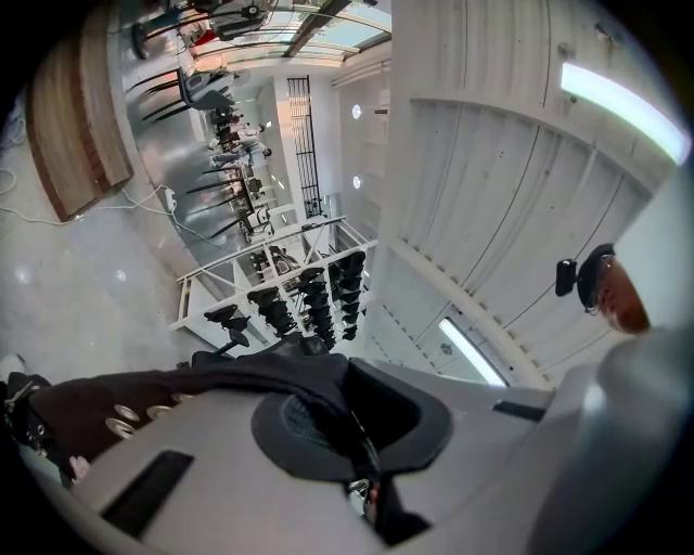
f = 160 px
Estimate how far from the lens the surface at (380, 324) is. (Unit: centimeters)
~469.5 centimeters
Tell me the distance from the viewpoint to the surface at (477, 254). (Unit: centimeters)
~156.5 centimeters
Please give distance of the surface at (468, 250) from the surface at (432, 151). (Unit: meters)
~1.250 meters
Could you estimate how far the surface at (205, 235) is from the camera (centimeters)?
~181.3 centimeters
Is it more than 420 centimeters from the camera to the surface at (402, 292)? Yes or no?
no
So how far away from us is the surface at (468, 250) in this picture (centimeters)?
~165.5 centimeters
